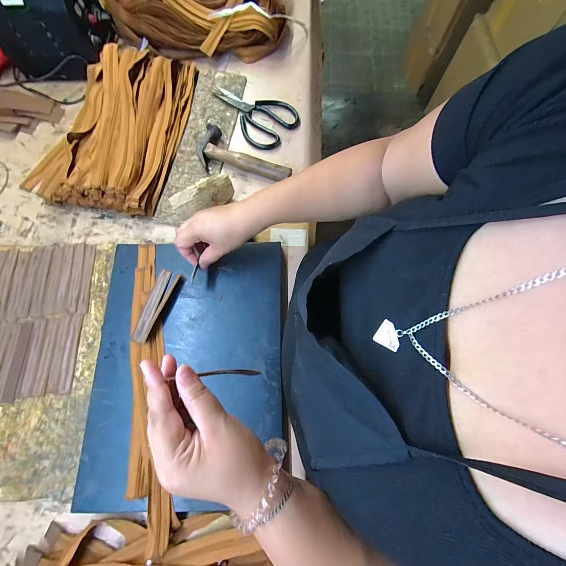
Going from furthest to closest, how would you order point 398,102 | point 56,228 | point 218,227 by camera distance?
point 398,102
point 56,228
point 218,227

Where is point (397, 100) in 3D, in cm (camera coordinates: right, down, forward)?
(61.8, -98.0, 143.2)

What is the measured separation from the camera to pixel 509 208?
0.554 ft

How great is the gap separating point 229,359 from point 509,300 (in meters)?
0.357

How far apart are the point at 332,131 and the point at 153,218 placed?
4.310 ft

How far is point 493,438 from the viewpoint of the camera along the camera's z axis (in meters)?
0.154

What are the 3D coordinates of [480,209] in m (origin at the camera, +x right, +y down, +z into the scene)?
(0.134, -0.050, 0.181)

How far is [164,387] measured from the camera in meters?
0.221

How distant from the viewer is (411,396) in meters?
0.191

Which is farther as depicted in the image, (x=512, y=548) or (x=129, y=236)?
(x=129, y=236)

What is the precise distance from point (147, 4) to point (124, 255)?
0.544m

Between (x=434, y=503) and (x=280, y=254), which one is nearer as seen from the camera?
(x=434, y=503)

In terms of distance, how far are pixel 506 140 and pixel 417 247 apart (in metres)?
0.088

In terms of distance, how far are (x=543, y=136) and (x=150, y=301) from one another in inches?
19.12

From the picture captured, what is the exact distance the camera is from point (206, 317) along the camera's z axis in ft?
1.458

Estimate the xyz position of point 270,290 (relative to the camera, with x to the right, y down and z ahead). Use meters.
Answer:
(-0.021, 0.013, 0.458)

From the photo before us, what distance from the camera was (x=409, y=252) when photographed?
215mm

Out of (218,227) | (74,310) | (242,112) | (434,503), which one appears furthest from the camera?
(242,112)

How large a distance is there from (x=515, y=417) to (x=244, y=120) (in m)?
0.640

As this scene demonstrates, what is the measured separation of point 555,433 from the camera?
13.9cm

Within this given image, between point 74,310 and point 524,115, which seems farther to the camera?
point 74,310

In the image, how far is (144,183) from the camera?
0.490 m

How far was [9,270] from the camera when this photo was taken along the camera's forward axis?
1.561 ft
